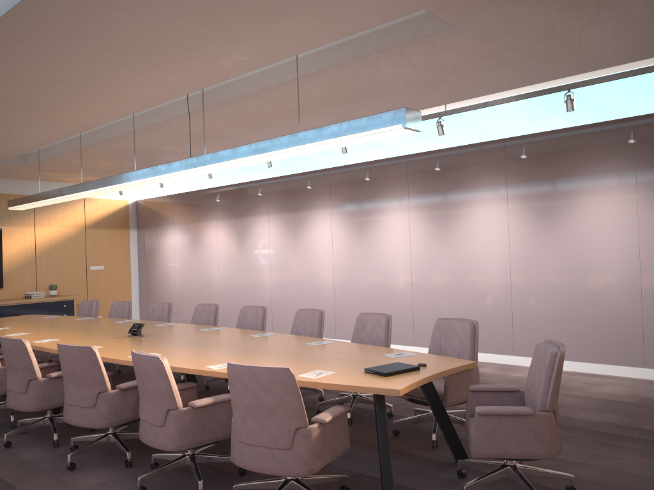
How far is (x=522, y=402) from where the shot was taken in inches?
152

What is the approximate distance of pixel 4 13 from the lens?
3.43 meters

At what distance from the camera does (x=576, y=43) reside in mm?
4283

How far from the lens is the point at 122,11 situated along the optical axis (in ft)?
11.3

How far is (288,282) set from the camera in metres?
10.3

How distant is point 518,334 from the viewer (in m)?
7.50

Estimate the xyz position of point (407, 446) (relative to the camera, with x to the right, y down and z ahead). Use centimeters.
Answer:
(65, 162, 455)

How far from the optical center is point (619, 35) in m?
4.14

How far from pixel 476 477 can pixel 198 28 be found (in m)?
3.57

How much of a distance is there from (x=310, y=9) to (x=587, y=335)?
17.7ft

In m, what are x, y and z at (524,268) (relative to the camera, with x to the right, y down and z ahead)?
(2.60, 0.31, 7.44)

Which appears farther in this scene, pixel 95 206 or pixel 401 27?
pixel 95 206

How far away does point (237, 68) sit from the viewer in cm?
457

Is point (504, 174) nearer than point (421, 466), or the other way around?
point (421, 466)

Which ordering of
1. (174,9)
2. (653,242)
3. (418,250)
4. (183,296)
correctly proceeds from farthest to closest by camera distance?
1. (183,296)
2. (418,250)
3. (653,242)
4. (174,9)

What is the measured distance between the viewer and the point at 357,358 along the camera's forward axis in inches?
174

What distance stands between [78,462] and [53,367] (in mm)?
1310

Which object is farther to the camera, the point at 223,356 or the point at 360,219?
the point at 360,219

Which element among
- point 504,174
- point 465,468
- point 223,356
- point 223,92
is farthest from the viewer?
point 504,174

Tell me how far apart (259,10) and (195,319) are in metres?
5.09

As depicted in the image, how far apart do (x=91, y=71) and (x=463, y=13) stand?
9.46 feet

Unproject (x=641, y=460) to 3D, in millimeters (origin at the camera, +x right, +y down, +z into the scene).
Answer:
(2271, 1556, 4090)

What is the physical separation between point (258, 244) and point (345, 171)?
249 cm
